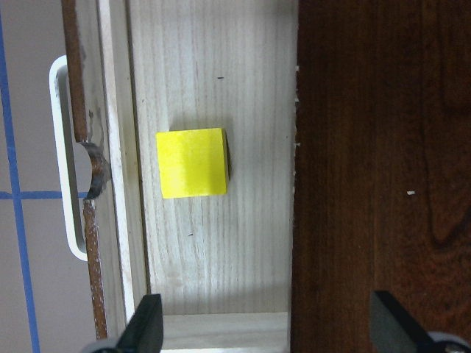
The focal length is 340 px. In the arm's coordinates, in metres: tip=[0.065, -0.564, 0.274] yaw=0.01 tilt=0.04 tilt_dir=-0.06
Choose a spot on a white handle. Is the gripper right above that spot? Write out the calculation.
White handle: at (57, 73)
Spot straight below the gripper: (245, 221)
Error right in the image ~ -0.143 m
Error up in the image ~ 0.127 m
Image right, in the arm's axes = (cos(yaw), sin(yaw)) = (cos(0.01), sin(0.01)) = (1.000, 0.010)
Image up, in the arm's axes = (-sin(yaw), cos(yaw)) = (-0.010, 1.000)
Move = error right * image right + error up * image up = -0.143 * (1.000, 0.010) + 0.127 * (-0.010, 1.000) = (-0.144, 0.126) m
Target = tip + move = (0.065, -0.564) + (-0.144, 0.126) = (-0.079, -0.438) m
Distance to move = sqrt((-0.144)**2 + 0.126**2) = 0.191 m
Lined up (within 0.02 m)? 0.191 >= 0.02, so no
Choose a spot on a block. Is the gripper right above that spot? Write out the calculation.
Block: at (192, 156)
Spot straight below the gripper: (245, 221)
Error right in the image ~ -0.041 m
Error up in the image ~ 0.063 m
Image right, in the arm's axes = (cos(yaw), sin(yaw)) = (cos(0.01), sin(0.01)) = (1.000, 0.010)
Image up, in the arm's axes = (-sin(yaw), cos(yaw)) = (-0.010, 1.000)
Move = error right * image right + error up * image up = -0.041 * (1.000, 0.010) + 0.063 * (-0.010, 1.000) = (-0.042, 0.063) m
Target = tip + move = (0.065, -0.564) + (-0.042, 0.063) = (0.023, -0.501) m
Distance to move = sqrt((-0.042)**2 + 0.063**2) = 0.076 m
Lined up (within 0.02 m)? 0.076 >= 0.02, so no
